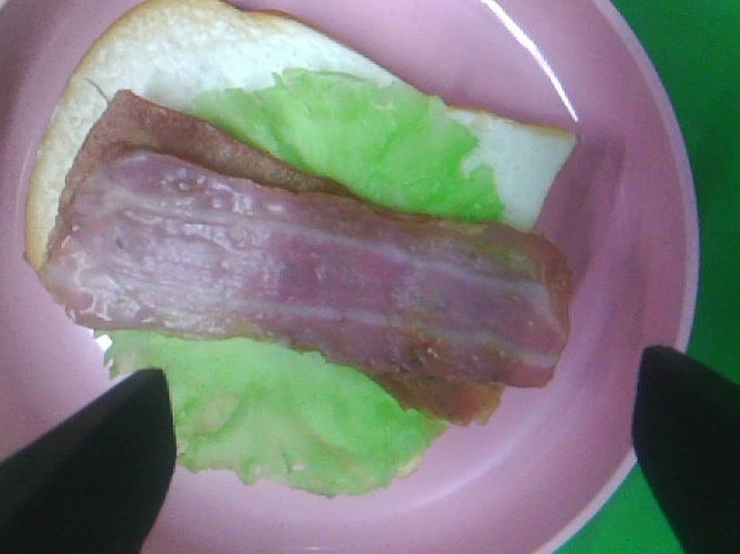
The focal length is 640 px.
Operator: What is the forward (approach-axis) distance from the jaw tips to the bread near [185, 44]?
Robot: Looks like 8.1cm.
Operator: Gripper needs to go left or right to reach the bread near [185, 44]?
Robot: Left!
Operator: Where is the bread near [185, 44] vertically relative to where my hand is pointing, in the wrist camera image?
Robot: Move 5.9cm up.
